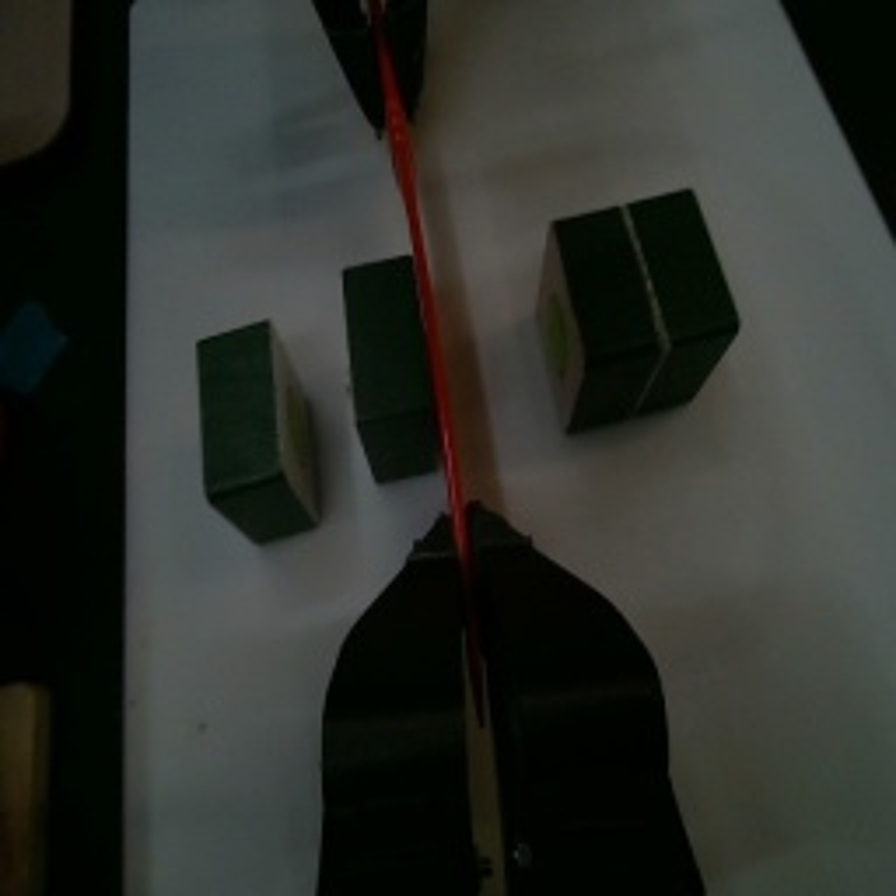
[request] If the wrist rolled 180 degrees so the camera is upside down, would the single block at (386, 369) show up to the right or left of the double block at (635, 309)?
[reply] Right
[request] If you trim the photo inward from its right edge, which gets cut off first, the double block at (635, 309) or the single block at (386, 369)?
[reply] The double block
